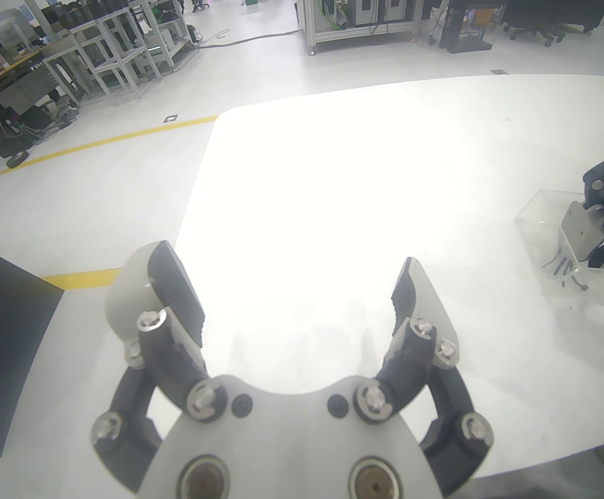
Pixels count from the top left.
> What depth does the camera see pixel column 381, row 152 at?
A) 195 mm
B) 336 mm
B
> Could you work out the distance between pixel column 531, row 139 and the counter located at column 330, row 188?
A) 219 mm
B) 324 mm
C) 148 mm
B
> Is pixel column 142, row 67 at less than 1000 mm from the camera?
A) Yes
B) No
B
> Which lies at the greater depth: pixel column 347, row 288 or the counter located at column 330, row 188?
A) the counter located at column 330, row 188
B) pixel column 347, row 288
A
